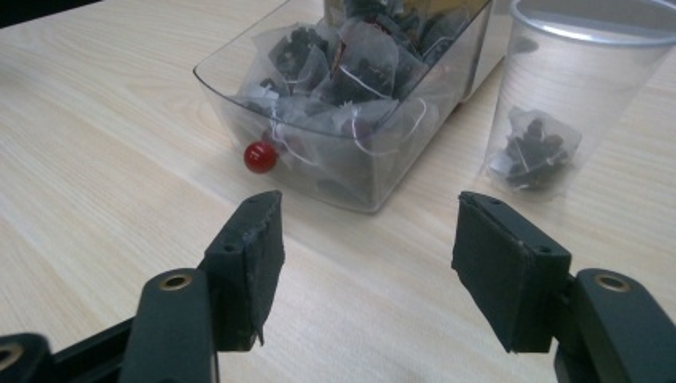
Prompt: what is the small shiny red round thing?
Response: It's a small red ball or bead.

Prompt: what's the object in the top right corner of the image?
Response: clear plastic cup

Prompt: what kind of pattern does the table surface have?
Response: It has a light wood grain pattern.

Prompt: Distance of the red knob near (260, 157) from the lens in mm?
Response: 182 mm.

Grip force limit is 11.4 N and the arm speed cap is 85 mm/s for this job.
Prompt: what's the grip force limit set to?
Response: The grip force limit is 11.4 N.

